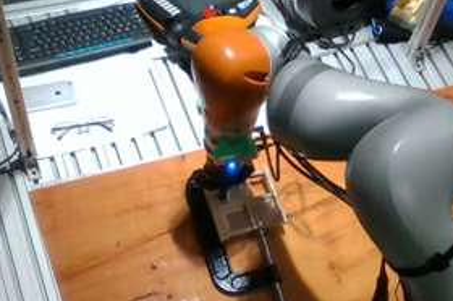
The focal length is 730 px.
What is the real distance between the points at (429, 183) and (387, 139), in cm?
7.3
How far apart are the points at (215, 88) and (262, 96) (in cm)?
8.2
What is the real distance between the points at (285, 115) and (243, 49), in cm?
16.2
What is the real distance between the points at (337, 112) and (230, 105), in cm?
24.2
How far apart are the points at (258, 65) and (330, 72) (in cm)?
15.8
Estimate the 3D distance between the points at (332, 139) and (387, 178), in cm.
16.9
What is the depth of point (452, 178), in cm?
88.8
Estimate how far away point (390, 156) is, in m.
0.870
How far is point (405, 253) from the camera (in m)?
0.915
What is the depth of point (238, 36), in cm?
114.2
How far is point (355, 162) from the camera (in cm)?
90.9
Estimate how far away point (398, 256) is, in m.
0.927
